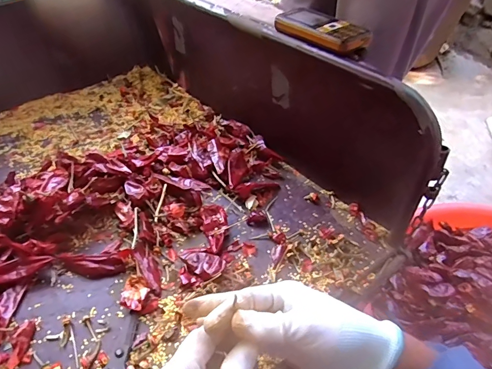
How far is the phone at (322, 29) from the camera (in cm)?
49.2
